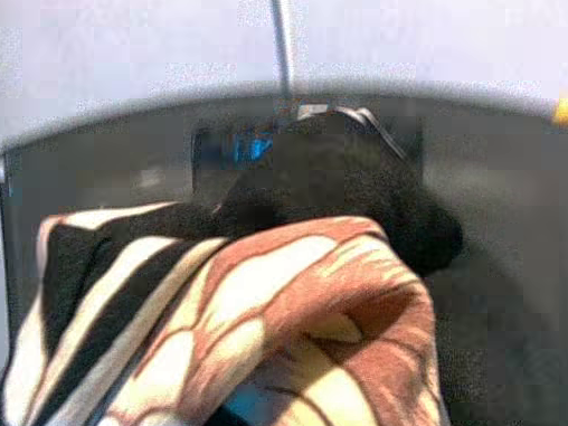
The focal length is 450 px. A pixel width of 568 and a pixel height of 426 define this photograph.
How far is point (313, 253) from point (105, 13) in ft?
1.470

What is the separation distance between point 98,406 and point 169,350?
1.1cm

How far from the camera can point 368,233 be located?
0.219 ft

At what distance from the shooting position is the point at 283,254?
6.1cm

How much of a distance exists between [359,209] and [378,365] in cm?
3.5

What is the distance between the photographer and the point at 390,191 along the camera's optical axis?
8.9 centimetres

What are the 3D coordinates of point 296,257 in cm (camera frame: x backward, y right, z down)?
(-6.1, 0.2, 0.6)

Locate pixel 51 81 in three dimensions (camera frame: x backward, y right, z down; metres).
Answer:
(-0.447, -0.233, -0.132)

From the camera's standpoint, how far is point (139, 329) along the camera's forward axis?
57 millimetres

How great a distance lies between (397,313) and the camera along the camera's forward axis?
6.2cm

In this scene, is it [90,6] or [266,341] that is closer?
[266,341]

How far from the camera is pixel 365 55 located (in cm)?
38.1

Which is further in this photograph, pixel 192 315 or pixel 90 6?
pixel 90 6

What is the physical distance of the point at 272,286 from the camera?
0.185 feet

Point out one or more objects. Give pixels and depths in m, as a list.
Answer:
- bunched cloth (249, 323): 0.053 m

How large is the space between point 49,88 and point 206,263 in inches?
18.39

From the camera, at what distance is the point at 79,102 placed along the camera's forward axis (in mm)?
447
